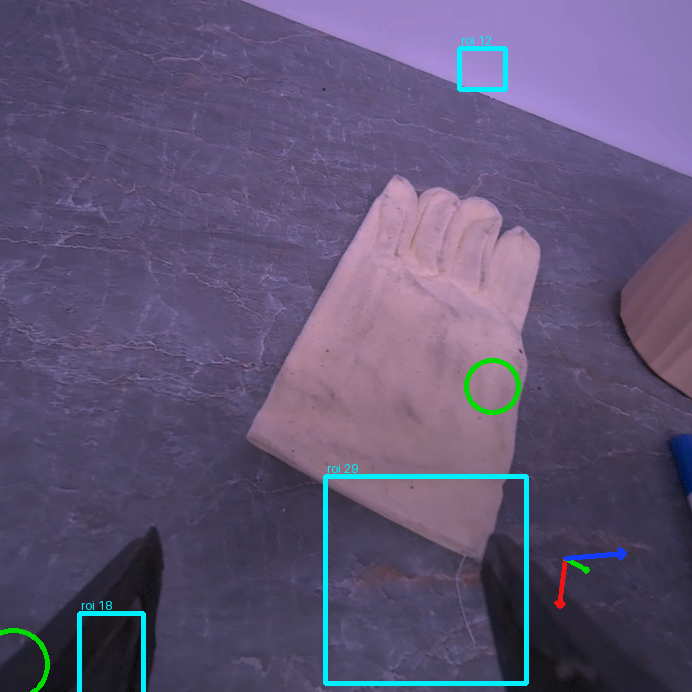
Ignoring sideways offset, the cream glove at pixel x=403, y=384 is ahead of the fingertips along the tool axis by 13.4 centimeters.
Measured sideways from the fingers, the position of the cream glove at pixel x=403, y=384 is 5.7 centimeters right.
